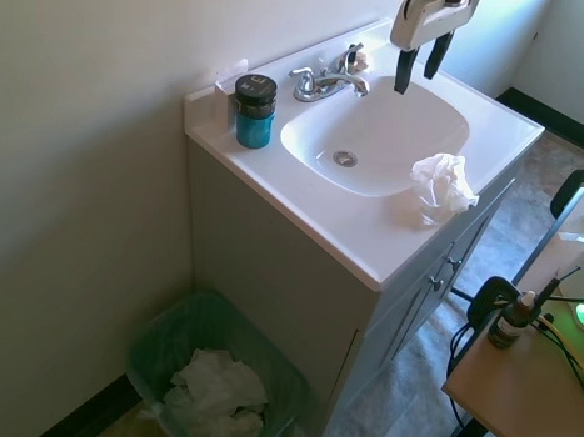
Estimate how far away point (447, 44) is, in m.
0.835
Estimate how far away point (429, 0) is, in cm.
69.6
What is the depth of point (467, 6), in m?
0.794
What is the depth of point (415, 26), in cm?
70.2
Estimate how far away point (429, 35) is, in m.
0.750
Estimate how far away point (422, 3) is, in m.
0.690
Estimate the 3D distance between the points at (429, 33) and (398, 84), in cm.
10.4
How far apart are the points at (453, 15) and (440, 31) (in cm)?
3.3
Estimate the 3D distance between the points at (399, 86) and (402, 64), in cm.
4.4
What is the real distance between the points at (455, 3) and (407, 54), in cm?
10.1
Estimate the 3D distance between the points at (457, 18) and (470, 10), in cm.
4.2
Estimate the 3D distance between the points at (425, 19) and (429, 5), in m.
0.024
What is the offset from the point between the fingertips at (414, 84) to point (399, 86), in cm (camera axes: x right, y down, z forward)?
-3.3, 1.0, -3.6
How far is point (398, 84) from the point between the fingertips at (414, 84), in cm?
5.2
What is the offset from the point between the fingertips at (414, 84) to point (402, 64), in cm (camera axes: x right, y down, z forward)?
-3.5, -2.1, -6.8
